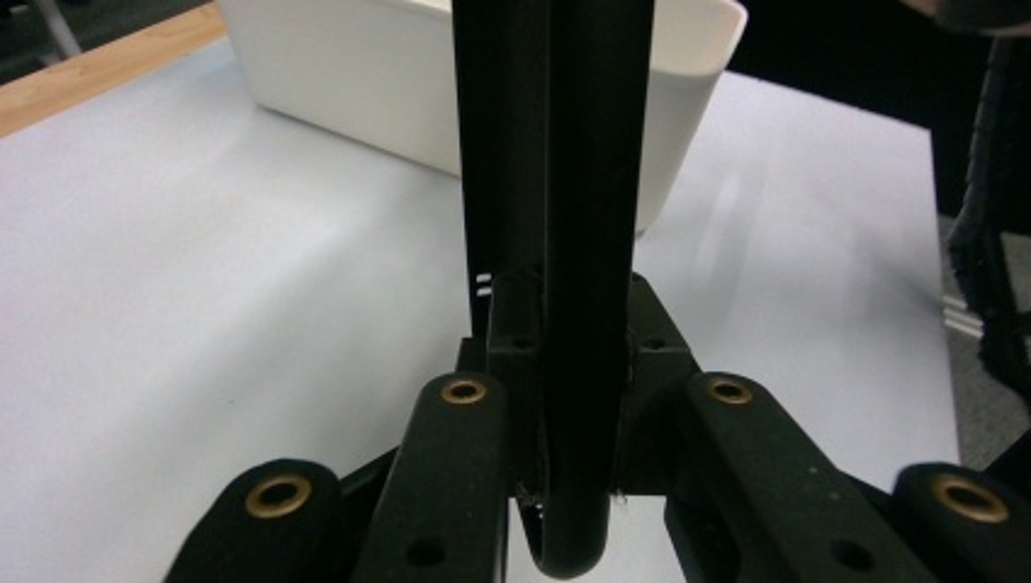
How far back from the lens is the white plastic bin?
The depth is 266 mm.
